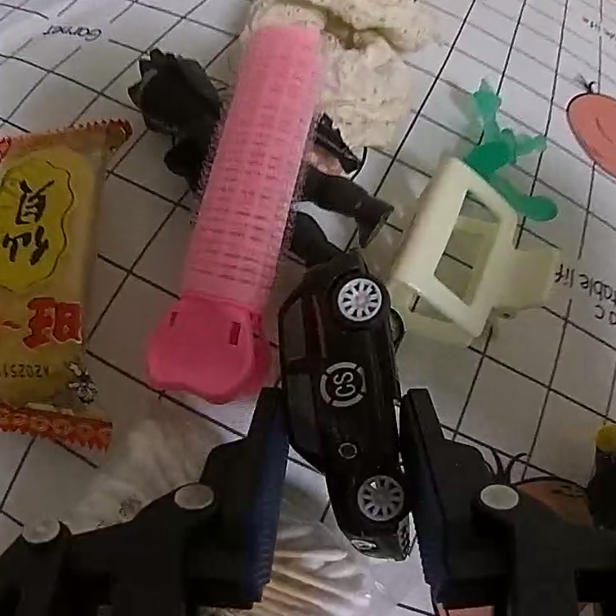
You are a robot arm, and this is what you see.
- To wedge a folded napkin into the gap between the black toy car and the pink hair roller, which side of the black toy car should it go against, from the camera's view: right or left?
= left
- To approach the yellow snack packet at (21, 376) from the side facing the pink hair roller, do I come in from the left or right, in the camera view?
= right
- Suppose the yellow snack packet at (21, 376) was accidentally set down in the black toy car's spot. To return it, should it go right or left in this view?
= left
